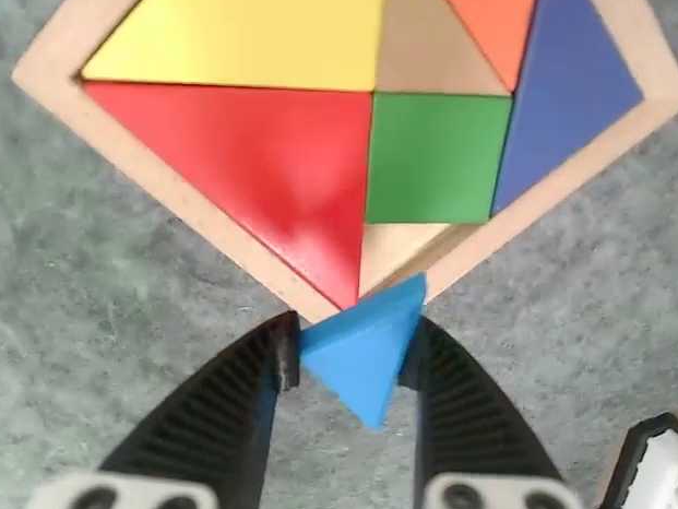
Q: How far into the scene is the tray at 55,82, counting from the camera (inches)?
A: 4.6 inches
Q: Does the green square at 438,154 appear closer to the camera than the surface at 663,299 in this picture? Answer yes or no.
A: yes
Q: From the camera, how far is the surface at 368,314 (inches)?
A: 4.4 inches
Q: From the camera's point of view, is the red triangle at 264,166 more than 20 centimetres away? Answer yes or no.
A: no
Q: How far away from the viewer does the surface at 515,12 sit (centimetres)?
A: 11.4 centimetres
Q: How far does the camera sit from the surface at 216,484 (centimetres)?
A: 7.8 centimetres
